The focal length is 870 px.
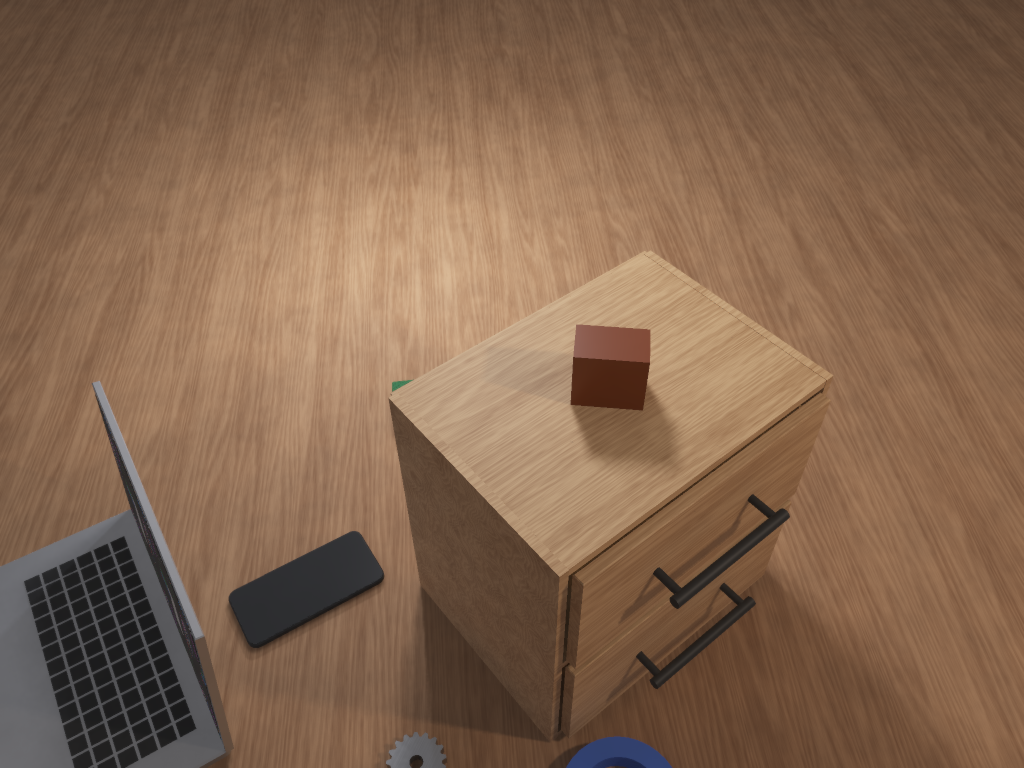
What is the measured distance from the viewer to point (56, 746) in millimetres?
849

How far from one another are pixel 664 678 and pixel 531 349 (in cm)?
33.1

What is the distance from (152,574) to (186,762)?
224 mm

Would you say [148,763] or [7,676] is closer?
[148,763]

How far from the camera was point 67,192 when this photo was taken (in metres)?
1.504

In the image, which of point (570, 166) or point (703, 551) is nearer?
point (703, 551)

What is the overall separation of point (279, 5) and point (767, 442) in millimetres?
1736

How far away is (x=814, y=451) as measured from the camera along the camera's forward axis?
1101mm

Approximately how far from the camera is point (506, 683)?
0.884 meters

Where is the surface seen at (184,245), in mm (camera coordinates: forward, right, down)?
(1400, -525, -222)

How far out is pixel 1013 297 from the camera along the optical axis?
129.4 cm

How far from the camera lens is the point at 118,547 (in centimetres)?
100.1

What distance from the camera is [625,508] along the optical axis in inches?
26.31

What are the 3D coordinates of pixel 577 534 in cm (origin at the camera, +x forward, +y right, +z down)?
(65.3, 4.9, 11.3)

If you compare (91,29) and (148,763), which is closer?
(148,763)

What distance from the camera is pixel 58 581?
972 millimetres

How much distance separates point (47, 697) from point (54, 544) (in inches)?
7.47

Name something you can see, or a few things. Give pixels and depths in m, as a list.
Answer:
- phone (305, 588): 0.968 m
- block (610, 367): 0.702 m
